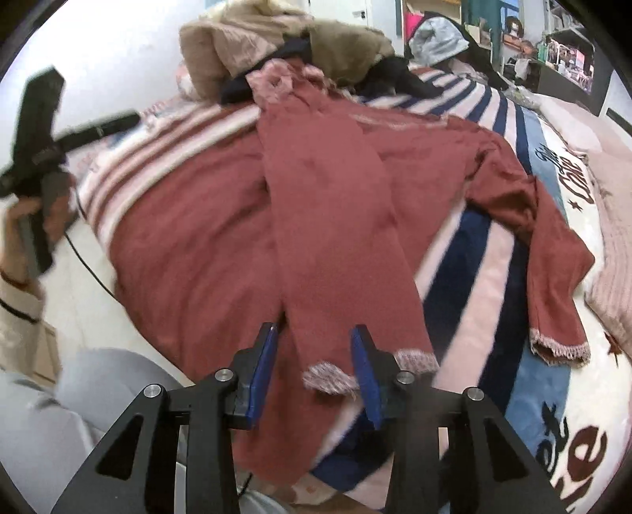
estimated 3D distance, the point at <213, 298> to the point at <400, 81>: 61.4 cm
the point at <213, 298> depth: 17.0 cm
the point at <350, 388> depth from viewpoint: 11.6 cm
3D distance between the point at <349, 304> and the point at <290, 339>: 4.1 cm
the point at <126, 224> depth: 25.3 cm
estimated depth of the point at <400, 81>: 42.9 cm
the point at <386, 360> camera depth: 8.6 cm
